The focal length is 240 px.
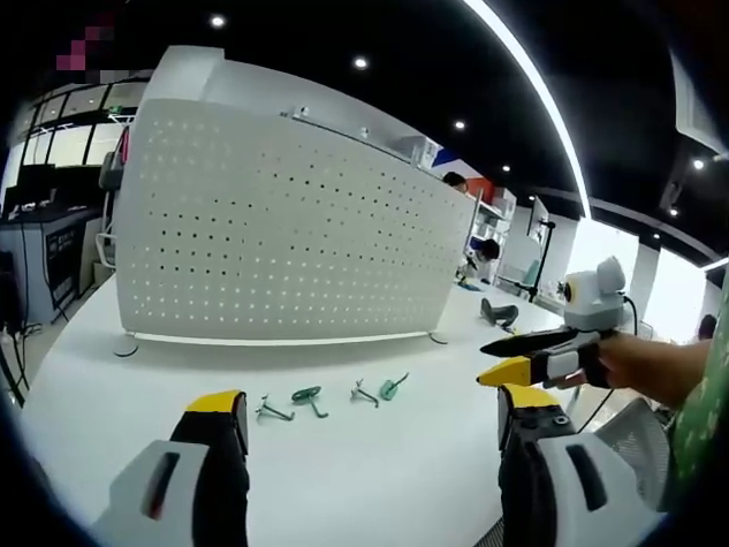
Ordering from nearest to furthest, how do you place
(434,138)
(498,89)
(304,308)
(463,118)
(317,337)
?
(304,308), (317,337), (498,89), (463,118), (434,138)

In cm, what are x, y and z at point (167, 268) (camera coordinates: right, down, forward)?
(-28.9, -0.9, 27.1)

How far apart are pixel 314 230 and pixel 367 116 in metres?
3.107

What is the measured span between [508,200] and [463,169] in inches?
48.10

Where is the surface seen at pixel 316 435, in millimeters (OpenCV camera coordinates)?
(-58, 191, 238)

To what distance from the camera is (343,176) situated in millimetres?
371

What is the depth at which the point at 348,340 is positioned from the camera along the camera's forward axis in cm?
48.7

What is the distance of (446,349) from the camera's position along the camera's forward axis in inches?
21.90

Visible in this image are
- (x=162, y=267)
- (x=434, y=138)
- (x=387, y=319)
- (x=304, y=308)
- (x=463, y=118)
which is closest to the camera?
(x=162, y=267)

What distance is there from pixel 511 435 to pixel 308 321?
1.300ft

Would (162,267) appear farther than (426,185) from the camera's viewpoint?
No

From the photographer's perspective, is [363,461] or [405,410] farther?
[405,410]

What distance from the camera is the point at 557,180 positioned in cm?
332.2

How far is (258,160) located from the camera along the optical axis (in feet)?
0.971

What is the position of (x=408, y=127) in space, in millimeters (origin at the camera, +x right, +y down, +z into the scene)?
(638, -2172, 3104)

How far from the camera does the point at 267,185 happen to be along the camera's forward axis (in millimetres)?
317

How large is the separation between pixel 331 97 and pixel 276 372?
3.124m

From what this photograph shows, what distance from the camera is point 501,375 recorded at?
17.5 centimetres

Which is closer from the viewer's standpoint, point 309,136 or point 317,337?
point 309,136

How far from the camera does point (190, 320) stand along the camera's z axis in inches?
12.18

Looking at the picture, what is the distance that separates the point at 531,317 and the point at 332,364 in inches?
49.13

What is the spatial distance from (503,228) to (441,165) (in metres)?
1.901

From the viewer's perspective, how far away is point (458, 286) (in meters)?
1.465
